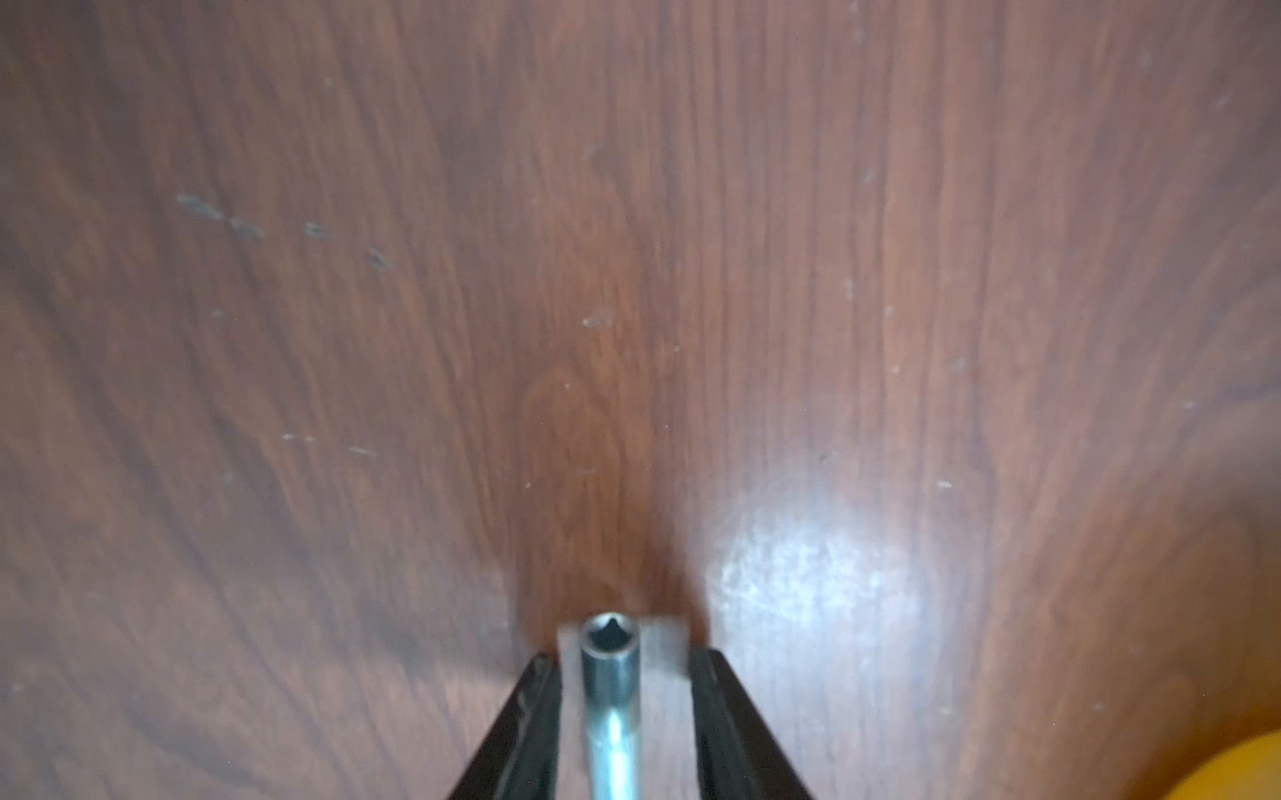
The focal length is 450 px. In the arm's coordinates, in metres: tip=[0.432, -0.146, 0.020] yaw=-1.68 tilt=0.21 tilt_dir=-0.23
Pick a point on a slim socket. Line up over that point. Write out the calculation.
Slim socket: pixel (609, 665)
Where the gripper would land: (634, 657)
Error right in the picture ≈ -0.004 m
Error up in the picture ≈ 0.004 m
Picture right, in the arm's axes = (cos(yaw), sin(yaw)) = (cos(-1.68), sin(-1.68)) = (-0.109, -0.994)
Picture up, in the arm's axes = (-sin(yaw), cos(yaw)) = (0.994, -0.109)
Move = error right × picture right + error up × picture up = -0.004 × (-0.109, -0.994) + 0.004 × (0.994, -0.109) = (0.004, 0.004) m
Goal = tip + move = (0.432, -0.146) + (0.004, 0.004) = (0.436, -0.142) m
Length of the move = √(0.004² + 0.004²) = 0.006 m
Lined up already (within 0.02 m)? 0.006 < 0.02, so yes
